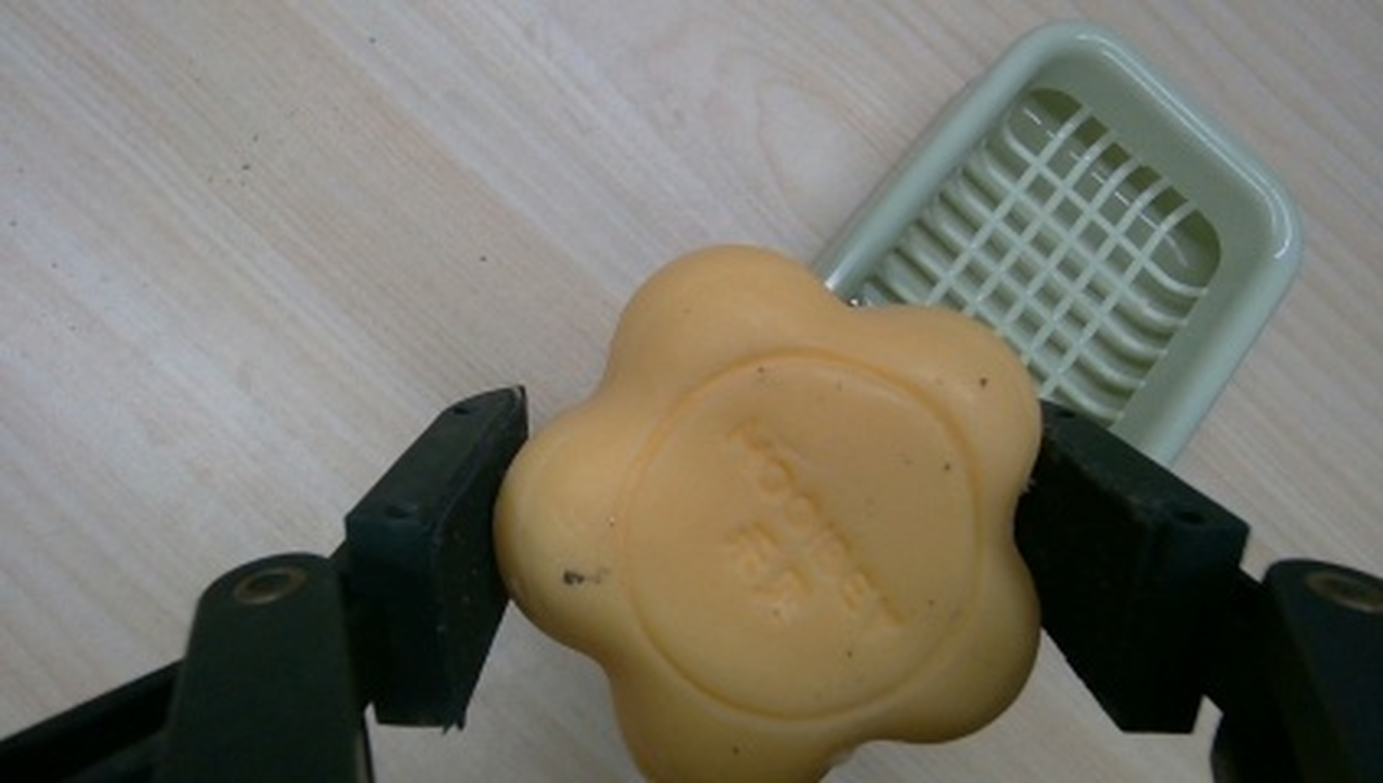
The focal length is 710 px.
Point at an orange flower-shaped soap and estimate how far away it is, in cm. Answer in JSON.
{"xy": [774, 513], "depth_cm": 7.3}
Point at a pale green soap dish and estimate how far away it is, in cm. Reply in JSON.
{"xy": [1087, 223], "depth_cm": 18.1}
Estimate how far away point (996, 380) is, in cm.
7.7
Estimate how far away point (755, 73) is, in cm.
18.4
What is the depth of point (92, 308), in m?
0.156
